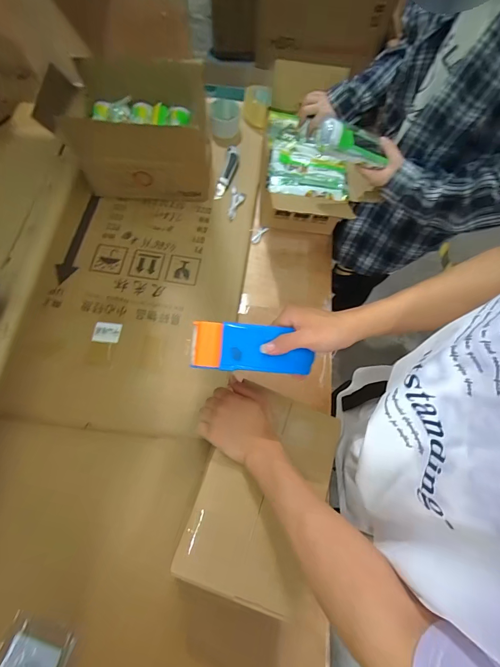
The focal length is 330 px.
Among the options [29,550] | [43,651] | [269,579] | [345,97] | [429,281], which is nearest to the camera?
[429,281]

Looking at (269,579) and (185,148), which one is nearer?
(269,579)

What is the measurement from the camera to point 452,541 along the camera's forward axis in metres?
0.249

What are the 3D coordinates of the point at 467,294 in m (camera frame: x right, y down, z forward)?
(0.247, -0.044, 0.370)

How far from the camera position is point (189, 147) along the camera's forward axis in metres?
0.644

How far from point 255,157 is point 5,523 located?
100.4cm

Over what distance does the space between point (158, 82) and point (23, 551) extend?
36.99 inches

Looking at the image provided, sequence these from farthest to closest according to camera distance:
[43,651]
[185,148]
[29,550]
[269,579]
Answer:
[185,148] → [29,550] → [43,651] → [269,579]

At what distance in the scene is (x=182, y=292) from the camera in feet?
2.275

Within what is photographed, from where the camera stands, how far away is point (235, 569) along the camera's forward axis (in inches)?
16.78

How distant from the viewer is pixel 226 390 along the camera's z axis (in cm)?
49.9

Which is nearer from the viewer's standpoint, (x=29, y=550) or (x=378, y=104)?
(x=29, y=550)

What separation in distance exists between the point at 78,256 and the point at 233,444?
21.24 inches

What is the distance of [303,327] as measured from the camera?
39.4cm

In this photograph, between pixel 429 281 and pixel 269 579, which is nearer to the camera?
pixel 429 281

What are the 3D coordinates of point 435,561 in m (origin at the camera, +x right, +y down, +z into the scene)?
(0.145, 0.179, 0.255)

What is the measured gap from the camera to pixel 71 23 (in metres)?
0.794

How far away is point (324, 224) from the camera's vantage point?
76.0cm

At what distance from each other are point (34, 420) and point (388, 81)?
0.994m

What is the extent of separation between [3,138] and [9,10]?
0.315 m

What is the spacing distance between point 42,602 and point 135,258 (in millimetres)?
624

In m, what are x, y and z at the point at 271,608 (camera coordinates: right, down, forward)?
(0.026, 0.338, 0.402)

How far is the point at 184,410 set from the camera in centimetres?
59.4
